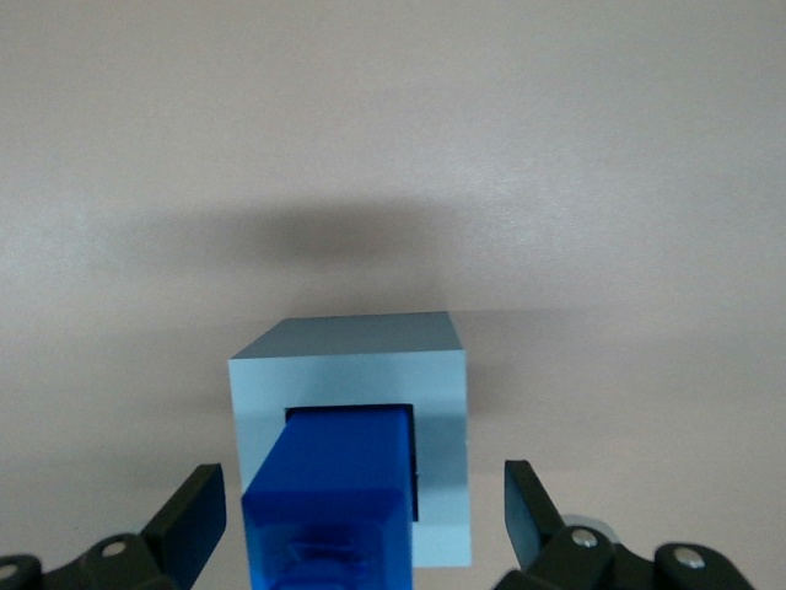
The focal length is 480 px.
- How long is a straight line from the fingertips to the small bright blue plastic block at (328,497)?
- The gap from the gripper tips to the small bright blue plastic block at (328,497) is around 2.8 cm.
